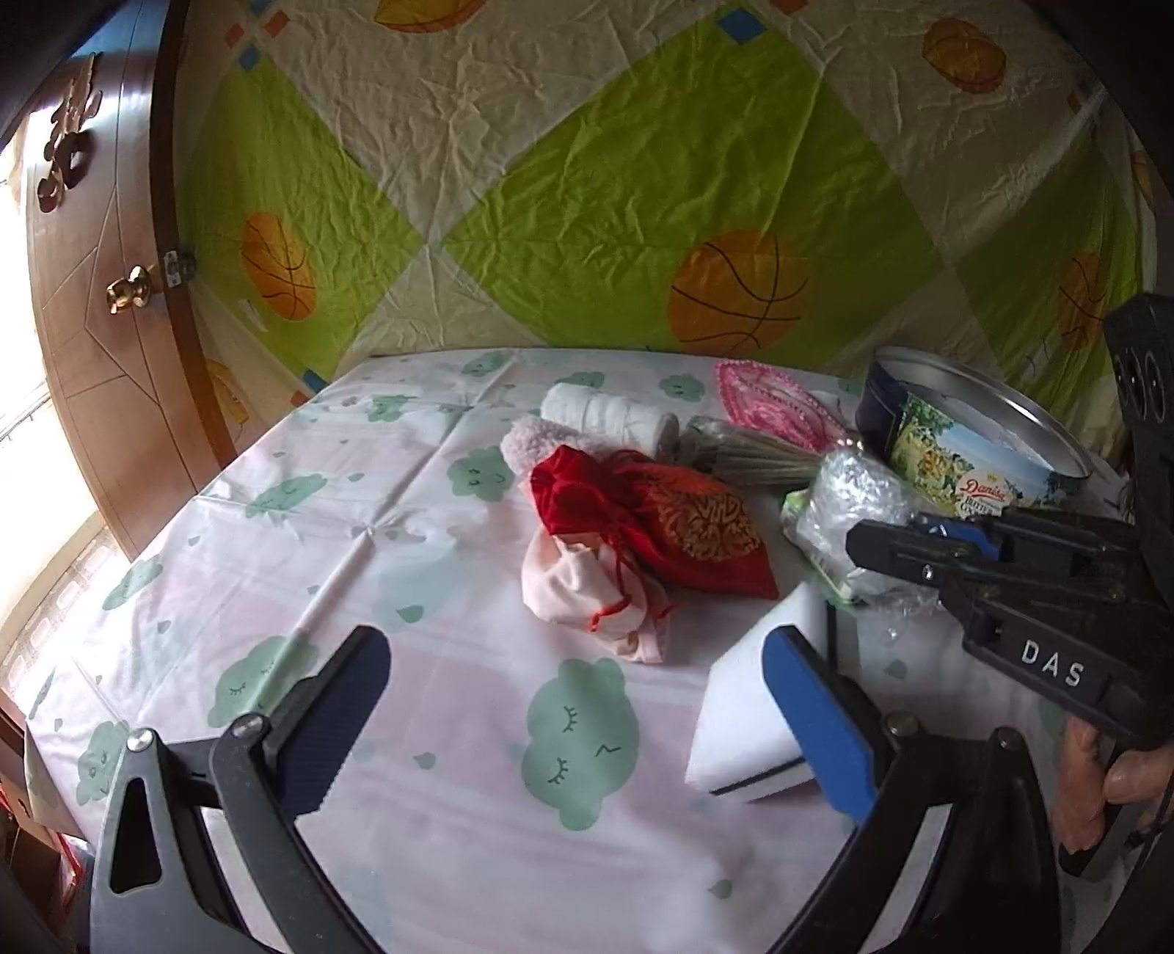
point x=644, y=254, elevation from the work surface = 12.0 cm
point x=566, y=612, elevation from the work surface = 2.0 cm
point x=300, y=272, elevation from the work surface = 13.5 cm
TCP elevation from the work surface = 5.6 cm
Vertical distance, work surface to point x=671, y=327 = 4.0 cm
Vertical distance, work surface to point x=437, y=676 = 0.0 cm
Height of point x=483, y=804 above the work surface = 0.0 cm
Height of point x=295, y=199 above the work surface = 23.4 cm
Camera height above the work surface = 16.3 cm
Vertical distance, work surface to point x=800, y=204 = 19.1 cm
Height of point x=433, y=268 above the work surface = 11.1 cm
